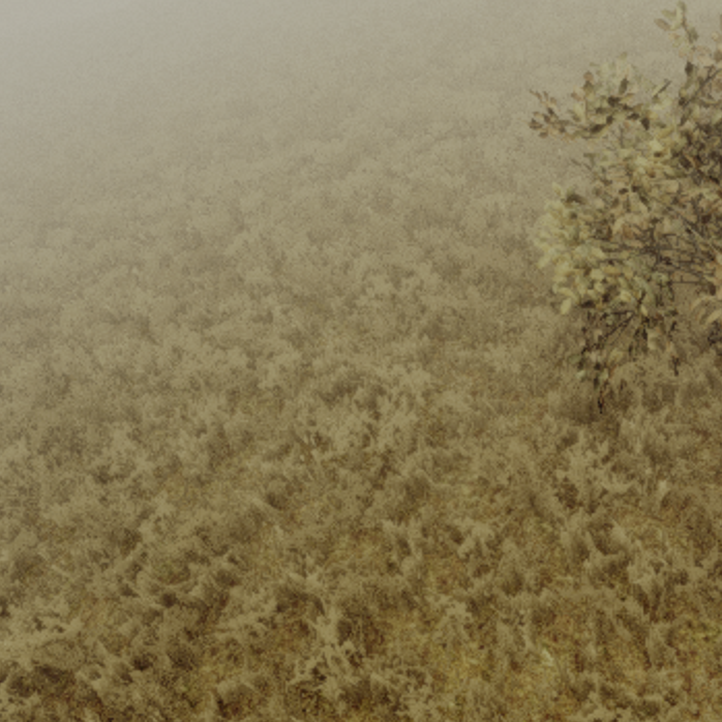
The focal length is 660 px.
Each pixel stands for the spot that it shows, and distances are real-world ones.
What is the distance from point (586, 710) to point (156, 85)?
2001cm

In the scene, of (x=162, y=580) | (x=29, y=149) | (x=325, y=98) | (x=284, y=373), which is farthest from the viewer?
(x=29, y=149)

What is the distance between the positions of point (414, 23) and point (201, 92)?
589 centimetres

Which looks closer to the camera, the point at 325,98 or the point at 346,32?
the point at 325,98

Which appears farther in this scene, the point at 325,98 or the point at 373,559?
the point at 325,98

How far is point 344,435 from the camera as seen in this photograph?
21.0 ft

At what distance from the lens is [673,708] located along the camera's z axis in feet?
13.4

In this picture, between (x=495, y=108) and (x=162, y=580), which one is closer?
(x=162, y=580)

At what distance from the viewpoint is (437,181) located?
8.82m

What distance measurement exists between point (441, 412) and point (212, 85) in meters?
13.3

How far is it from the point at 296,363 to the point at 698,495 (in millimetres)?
3934

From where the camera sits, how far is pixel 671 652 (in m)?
4.47

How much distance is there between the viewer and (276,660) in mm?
5355

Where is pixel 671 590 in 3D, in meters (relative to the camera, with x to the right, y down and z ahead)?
(2.09, 1.51, 4.81)

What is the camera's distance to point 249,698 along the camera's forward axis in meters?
5.24

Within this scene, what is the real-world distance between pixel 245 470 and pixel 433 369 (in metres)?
2.16

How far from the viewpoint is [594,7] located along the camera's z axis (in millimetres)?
13011

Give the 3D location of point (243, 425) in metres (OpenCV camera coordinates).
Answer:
(-1.24, 0.62, 7.09)

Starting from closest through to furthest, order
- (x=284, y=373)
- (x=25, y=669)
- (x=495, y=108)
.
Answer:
(x=25, y=669), (x=284, y=373), (x=495, y=108)

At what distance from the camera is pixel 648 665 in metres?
4.59

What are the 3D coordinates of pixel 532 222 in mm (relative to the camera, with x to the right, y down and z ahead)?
(2161, -1786, 8223)

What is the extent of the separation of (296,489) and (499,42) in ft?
35.6

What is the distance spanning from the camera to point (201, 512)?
18.9 ft
